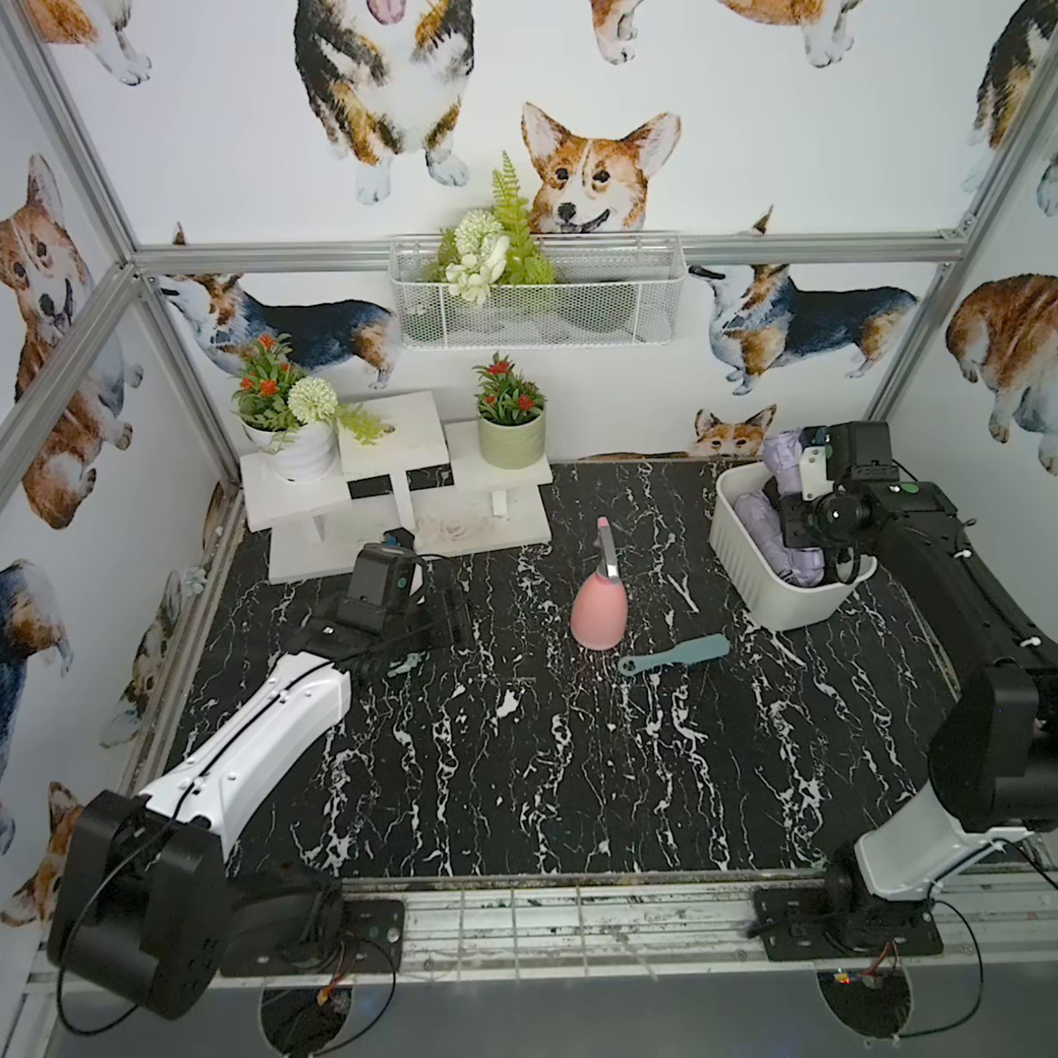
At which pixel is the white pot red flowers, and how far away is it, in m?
(294, 420), 0.898 m
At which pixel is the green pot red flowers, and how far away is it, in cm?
(511, 410), 92.6 cm
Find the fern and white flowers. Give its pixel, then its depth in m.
(486, 250), 0.805 m
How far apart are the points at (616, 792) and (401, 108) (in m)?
0.910
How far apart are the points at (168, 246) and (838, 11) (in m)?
0.908
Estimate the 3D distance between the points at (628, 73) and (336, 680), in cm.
76.8
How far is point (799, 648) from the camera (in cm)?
99.3
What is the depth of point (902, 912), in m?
0.660
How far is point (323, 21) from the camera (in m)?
0.753
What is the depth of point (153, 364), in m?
1.026
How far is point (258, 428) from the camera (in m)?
0.902
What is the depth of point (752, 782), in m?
0.868
